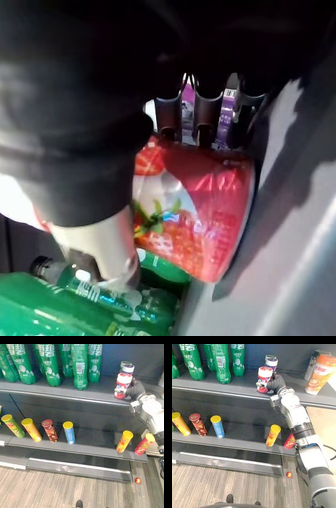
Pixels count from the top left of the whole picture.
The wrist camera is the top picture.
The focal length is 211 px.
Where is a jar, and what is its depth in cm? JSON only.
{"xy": [197, 203], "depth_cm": 8.7}
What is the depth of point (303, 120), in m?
0.06
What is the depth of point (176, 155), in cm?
9.4
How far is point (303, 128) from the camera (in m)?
0.06
